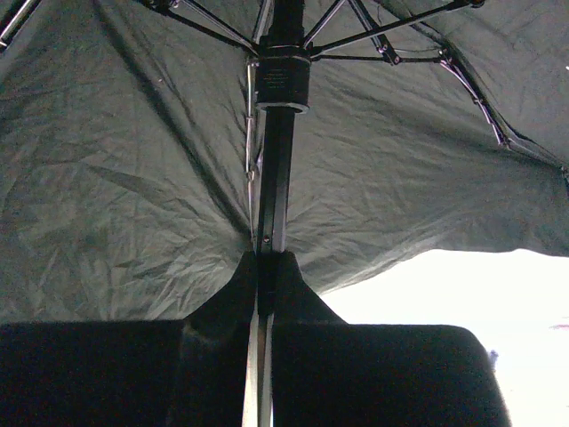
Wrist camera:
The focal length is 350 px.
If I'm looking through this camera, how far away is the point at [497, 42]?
297 millimetres
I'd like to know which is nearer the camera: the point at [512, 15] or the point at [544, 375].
the point at [512, 15]
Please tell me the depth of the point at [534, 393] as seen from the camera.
429 millimetres
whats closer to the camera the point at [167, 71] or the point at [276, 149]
the point at [276, 149]
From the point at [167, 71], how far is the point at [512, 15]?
286 millimetres
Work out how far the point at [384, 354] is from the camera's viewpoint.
32 millimetres
